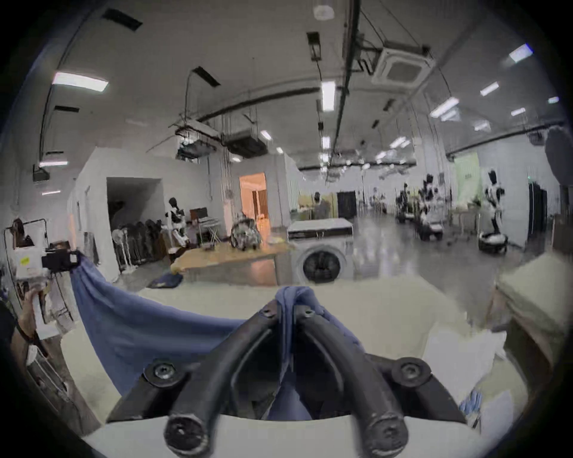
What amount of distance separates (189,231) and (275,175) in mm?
3775

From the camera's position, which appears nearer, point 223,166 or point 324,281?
point 324,281

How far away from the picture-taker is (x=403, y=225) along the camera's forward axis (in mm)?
5311

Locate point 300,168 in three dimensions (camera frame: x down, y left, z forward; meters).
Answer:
(-3.037, -0.715, 8.090)

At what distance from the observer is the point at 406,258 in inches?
102.21

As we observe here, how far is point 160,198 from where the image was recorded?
4.26 meters

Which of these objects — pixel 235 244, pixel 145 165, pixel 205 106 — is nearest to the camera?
pixel 235 244

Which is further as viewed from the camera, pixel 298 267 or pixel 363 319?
pixel 298 267

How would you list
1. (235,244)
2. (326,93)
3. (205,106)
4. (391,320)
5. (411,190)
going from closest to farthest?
(391,320), (235,244), (326,93), (205,106), (411,190)

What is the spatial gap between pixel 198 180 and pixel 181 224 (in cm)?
287.0

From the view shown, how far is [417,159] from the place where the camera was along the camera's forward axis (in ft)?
15.78

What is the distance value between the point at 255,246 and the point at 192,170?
18.610 feet

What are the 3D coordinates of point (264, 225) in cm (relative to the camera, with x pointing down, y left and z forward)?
(-15.9, 88.1, 673.2)

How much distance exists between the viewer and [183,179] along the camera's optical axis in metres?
5.04

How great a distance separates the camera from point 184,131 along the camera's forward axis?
4108mm

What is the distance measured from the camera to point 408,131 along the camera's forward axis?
4878mm

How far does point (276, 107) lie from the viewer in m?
5.87

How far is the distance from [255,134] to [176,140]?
10.305 feet

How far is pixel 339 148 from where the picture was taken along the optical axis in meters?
7.47

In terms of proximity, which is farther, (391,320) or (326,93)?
(326,93)

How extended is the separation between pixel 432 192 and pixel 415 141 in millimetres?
3374

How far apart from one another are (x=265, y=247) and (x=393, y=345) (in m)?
1.18

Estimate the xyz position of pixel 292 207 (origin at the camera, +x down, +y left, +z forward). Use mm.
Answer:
(-886, -243, 6822)
